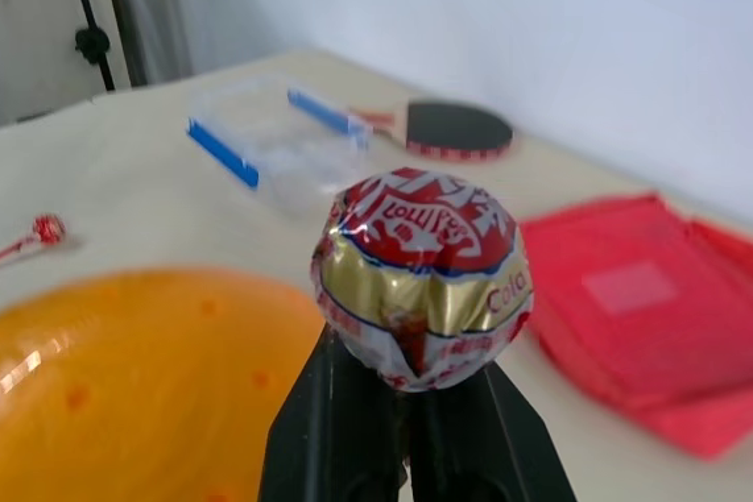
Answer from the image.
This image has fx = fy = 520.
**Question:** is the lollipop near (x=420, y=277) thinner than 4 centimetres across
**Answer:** Yes.

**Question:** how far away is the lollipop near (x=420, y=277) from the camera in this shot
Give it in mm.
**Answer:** 60

